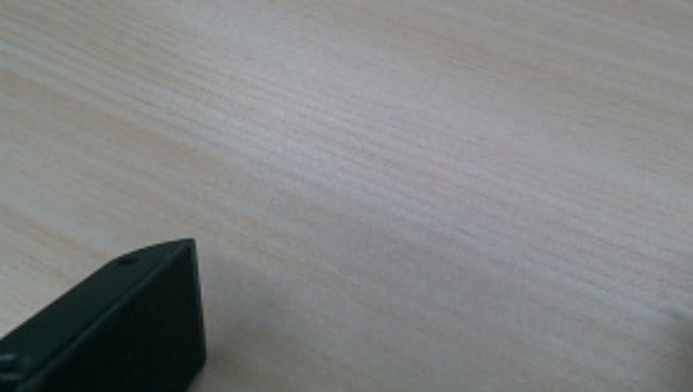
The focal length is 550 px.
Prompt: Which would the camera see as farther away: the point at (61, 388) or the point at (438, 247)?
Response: the point at (438, 247)

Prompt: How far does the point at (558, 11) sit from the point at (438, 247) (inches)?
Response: 2.8 inches

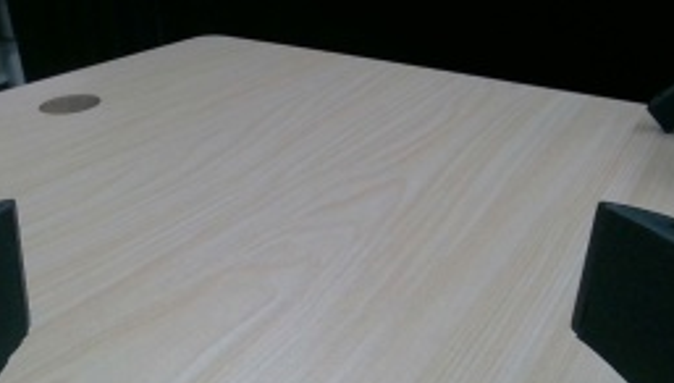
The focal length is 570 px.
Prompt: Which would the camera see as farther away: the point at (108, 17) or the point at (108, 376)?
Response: the point at (108, 17)

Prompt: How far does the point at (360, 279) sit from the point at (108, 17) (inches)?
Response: 100.1 inches

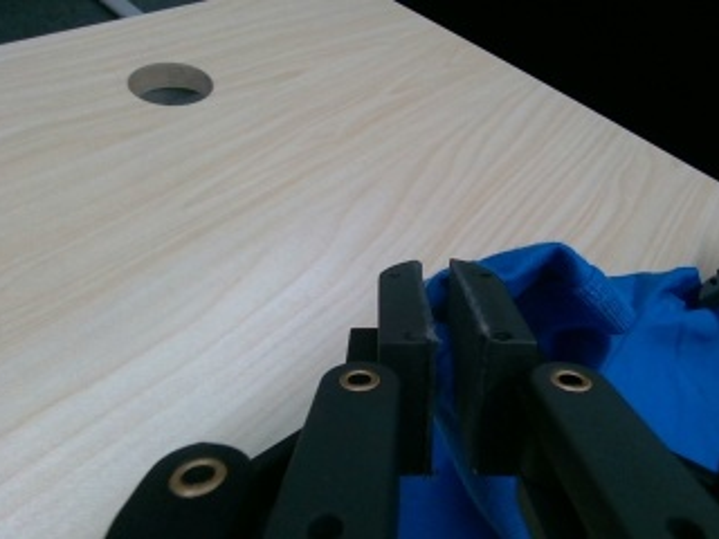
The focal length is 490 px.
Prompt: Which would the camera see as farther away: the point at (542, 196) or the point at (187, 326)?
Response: the point at (542, 196)

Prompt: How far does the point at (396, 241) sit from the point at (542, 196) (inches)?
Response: 4.4 inches

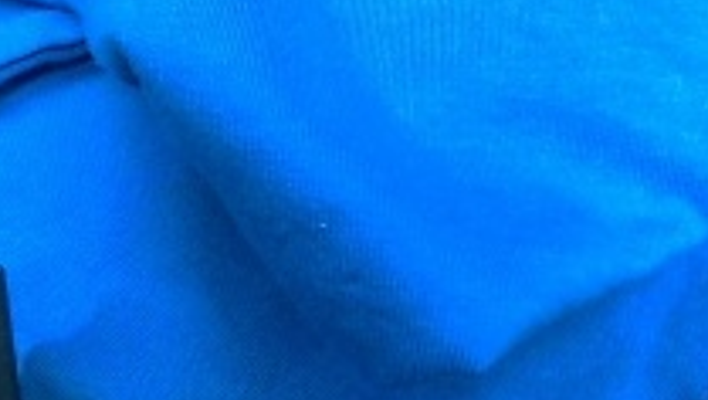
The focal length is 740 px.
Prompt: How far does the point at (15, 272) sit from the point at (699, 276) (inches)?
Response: 3.5 inches

